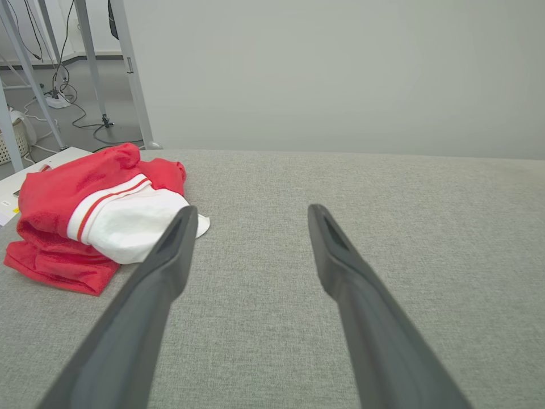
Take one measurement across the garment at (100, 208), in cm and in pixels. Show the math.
Actual size ≈ 13.8 cm
Edge pixels: (76, 290), (119, 146)
Apparent size = √((119 − 76)² + (290 − 146)²) = 150 px
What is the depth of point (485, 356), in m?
0.18
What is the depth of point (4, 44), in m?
1.92
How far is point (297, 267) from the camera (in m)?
0.24
